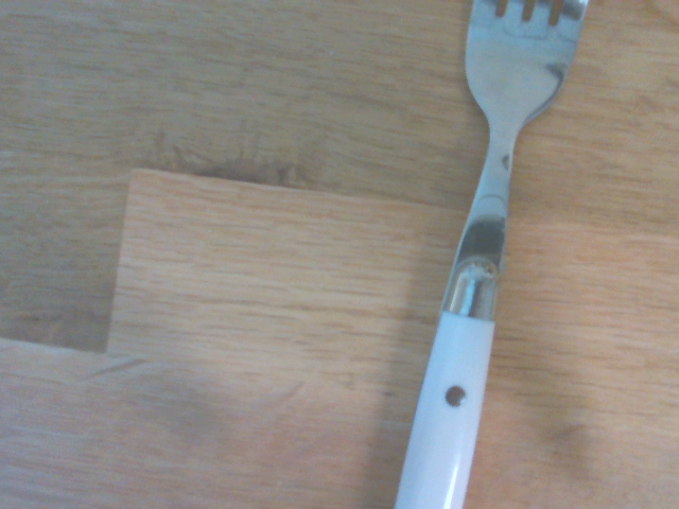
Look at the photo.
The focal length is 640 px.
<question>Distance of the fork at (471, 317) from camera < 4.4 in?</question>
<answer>no</answer>
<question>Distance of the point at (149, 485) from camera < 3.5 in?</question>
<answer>no</answer>
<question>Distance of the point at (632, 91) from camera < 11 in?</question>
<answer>yes</answer>
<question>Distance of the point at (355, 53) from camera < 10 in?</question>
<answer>yes</answer>
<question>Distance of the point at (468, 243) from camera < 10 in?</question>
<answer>yes</answer>
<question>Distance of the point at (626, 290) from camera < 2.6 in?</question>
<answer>no</answer>
